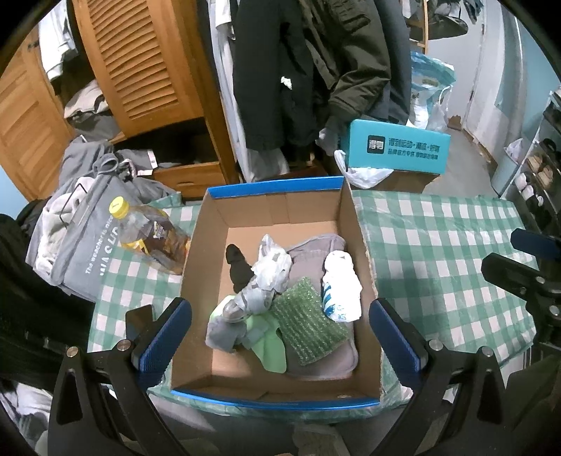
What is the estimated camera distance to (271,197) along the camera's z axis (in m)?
0.351

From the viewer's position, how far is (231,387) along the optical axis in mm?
258

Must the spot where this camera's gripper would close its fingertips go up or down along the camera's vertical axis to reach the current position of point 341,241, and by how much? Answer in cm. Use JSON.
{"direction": "up", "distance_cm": 2.7}

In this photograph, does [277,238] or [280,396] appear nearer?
[280,396]

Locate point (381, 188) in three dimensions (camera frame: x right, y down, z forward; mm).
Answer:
(326, -153, 618)

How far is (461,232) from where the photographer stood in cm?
36.1

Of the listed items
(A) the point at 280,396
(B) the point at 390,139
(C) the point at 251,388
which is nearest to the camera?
(A) the point at 280,396

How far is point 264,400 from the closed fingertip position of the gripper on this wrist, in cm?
15.3

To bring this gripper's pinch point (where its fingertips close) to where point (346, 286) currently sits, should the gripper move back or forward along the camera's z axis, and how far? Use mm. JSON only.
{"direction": "forward", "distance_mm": 113}

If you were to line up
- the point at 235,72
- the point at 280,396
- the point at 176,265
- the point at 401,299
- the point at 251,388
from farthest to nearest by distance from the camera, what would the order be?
the point at 235,72
the point at 176,265
the point at 401,299
the point at 251,388
the point at 280,396

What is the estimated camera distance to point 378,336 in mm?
89

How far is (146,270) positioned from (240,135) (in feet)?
1.595

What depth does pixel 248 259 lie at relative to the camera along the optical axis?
0.384 metres

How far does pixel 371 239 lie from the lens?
1.182ft

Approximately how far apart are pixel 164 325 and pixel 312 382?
267mm

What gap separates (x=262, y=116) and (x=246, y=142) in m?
0.100

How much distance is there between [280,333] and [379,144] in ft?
1.691

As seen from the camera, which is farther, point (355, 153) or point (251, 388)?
point (355, 153)

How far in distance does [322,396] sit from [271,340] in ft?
0.365

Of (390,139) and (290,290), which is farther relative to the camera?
(390,139)

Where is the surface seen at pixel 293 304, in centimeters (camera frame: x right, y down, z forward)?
(1.9, 8.9, 27.2)

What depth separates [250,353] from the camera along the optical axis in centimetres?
28.9

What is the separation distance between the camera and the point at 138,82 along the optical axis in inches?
18.07

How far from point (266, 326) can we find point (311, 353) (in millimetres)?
82

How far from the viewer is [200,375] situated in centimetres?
24.5

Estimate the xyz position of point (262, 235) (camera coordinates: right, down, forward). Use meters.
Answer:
(-0.033, -0.002, 0.406)

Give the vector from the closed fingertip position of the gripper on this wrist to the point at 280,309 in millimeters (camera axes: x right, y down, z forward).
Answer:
(2, 64, 150)
